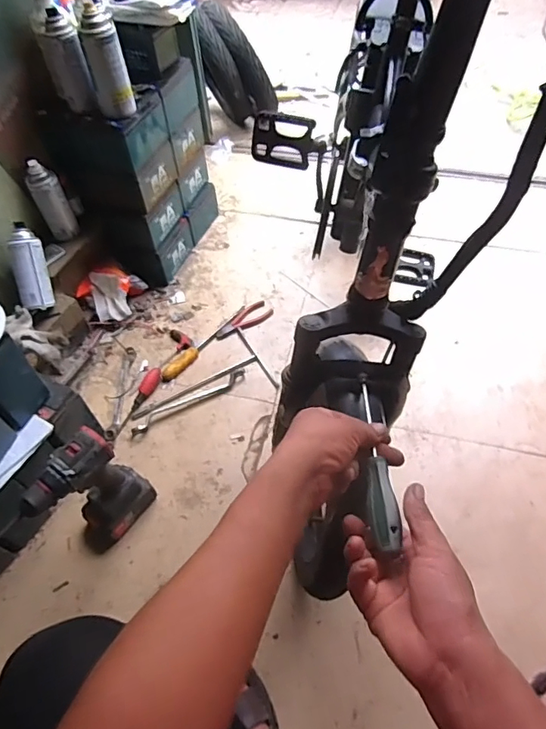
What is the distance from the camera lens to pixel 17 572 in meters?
0.825

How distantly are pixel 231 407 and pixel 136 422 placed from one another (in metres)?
0.193

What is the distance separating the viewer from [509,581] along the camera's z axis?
0.788m

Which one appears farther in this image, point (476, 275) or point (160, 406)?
point (476, 275)

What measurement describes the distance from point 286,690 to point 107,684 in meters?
0.544

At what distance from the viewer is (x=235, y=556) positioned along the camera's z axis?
346 mm

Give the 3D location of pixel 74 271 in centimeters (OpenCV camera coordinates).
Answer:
(-45.0, -21.2, 110.7)

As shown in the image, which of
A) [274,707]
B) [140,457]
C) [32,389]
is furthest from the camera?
[140,457]

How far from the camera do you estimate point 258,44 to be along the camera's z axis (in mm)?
2456

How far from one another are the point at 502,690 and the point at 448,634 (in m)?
0.043

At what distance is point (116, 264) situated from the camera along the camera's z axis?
1161mm

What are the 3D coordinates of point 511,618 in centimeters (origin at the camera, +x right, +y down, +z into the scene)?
(37.9, 40.2, 75.7)

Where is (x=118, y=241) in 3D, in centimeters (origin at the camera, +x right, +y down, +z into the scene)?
(-36.5, -29.1, 115.1)

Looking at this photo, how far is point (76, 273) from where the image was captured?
43.68 inches

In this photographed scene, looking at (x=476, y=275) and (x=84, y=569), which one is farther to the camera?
(x=476, y=275)

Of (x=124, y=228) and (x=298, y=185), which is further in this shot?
(x=298, y=185)

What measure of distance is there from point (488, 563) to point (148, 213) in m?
0.963

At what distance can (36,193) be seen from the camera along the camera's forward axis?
3.220 feet

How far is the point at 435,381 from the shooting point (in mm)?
1009

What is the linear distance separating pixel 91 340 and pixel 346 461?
82.7 centimetres

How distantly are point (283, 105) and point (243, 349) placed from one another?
1222mm

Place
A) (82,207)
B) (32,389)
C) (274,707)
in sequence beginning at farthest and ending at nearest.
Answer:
(82,207) > (32,389) > (274,707)

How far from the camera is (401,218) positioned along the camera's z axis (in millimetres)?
465
